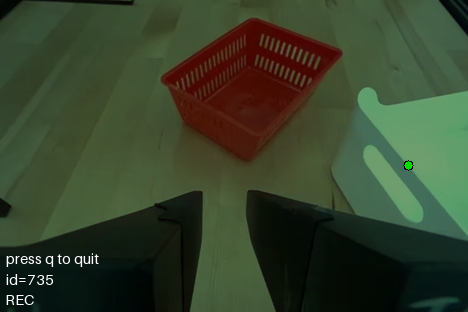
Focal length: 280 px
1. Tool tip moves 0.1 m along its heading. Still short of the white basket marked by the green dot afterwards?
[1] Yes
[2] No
[2] No
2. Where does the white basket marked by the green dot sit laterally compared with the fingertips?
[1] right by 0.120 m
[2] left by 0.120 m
[1] right by 0.120 m
